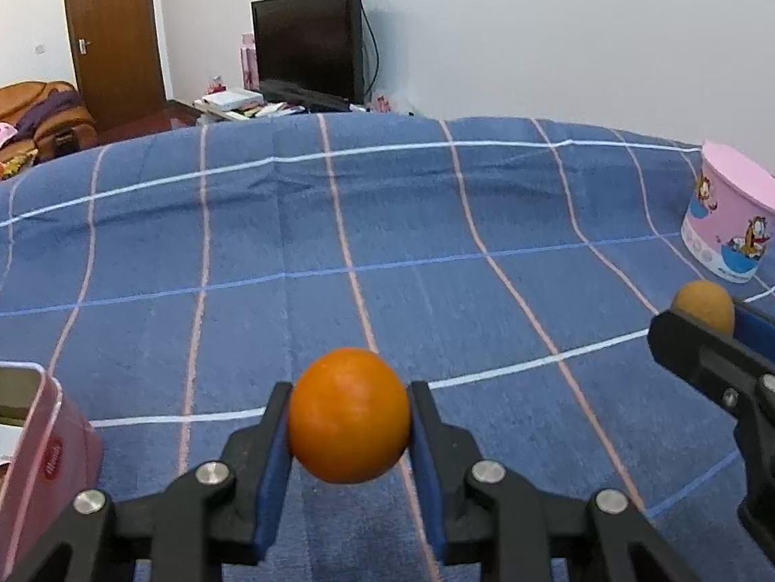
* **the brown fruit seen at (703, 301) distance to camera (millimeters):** 92
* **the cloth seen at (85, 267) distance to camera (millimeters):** 246
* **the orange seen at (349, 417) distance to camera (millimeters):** 97
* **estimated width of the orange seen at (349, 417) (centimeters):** 3.1
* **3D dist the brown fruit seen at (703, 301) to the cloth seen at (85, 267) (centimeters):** 33.0
